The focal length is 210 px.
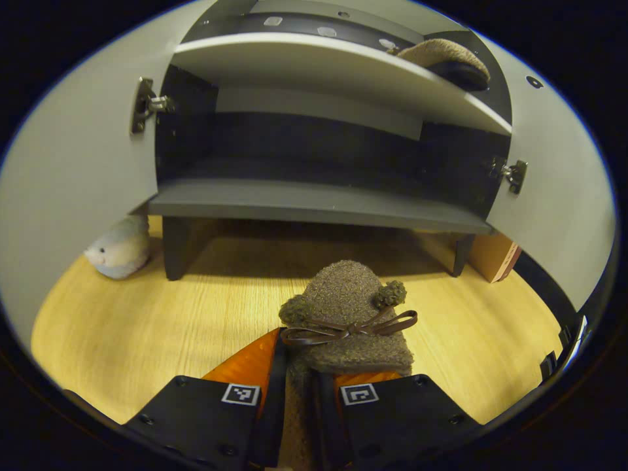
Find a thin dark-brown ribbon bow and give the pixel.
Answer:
[349, 328]

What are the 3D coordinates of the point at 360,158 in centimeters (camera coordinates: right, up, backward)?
(11.1, 20.2, -44.8)

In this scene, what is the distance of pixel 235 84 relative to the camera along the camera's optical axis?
275 mm

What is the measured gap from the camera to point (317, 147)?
419 millimetres

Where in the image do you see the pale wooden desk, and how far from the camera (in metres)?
(144, 328), 0.151 metres

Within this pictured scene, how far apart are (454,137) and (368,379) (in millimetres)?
492

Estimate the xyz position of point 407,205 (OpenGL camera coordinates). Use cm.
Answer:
(12.8, 4.6, -26.3)

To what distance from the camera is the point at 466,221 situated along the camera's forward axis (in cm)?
26.1

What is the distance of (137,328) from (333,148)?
19.59 inches

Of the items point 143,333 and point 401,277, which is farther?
point 401,277

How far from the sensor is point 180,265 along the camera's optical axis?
0.224m

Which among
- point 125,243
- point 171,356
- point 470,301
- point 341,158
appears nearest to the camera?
point 171,356

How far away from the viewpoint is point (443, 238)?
459 mm

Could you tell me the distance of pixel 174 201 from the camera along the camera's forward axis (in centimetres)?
17.2

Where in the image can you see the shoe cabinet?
[315,203]

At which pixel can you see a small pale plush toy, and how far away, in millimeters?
[120,249], 180 millimeters

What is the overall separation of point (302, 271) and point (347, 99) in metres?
0.404

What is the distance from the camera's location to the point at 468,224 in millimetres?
254

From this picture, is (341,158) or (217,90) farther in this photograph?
(341,158)

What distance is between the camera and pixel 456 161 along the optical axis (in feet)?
1.096

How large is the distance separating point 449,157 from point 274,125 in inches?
14.85
